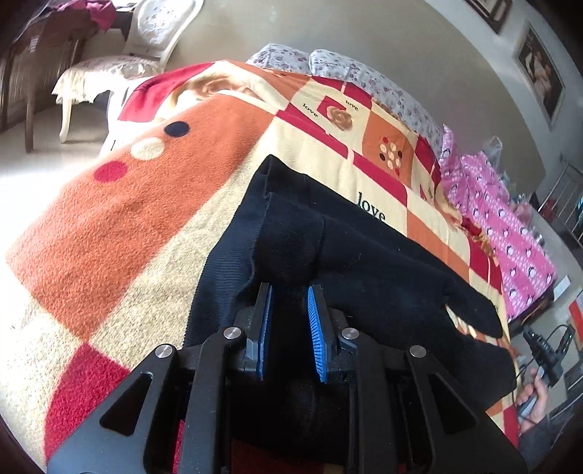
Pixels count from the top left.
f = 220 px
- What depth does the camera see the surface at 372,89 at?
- around 32 in
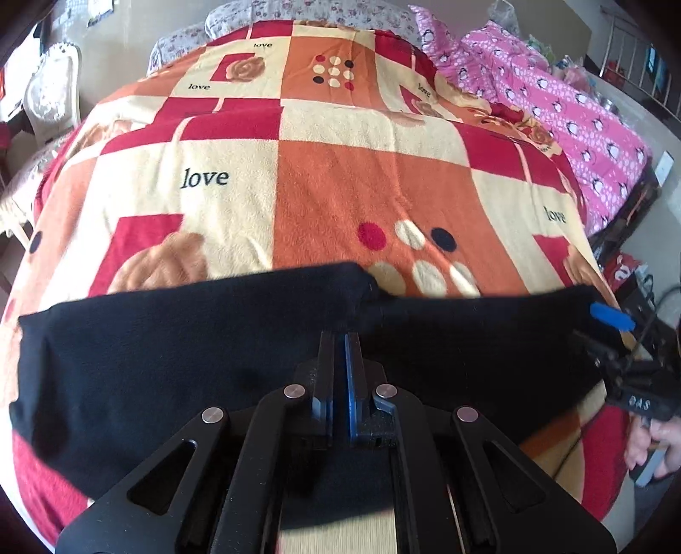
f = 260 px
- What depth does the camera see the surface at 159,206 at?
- around 8 in
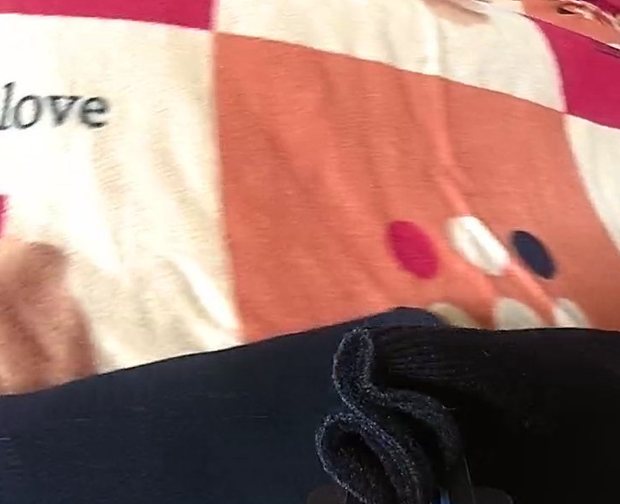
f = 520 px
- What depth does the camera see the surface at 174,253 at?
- around 8 in
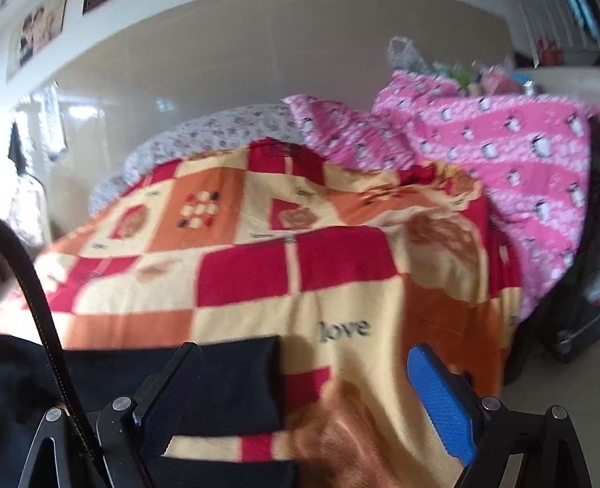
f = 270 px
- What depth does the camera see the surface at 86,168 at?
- around 48 in
